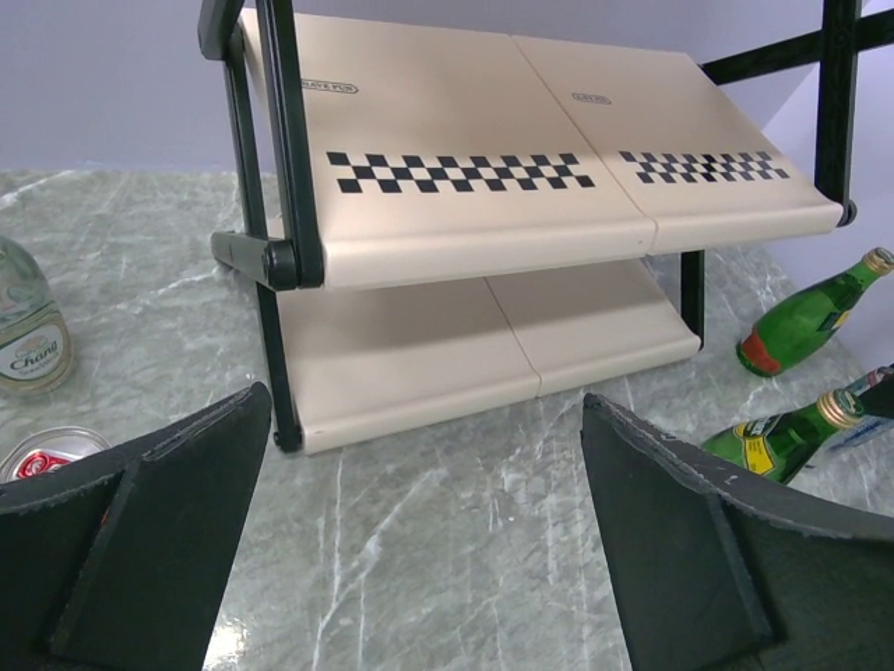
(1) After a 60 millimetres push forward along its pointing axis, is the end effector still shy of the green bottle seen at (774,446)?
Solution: yes
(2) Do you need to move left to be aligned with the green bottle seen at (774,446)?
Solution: no
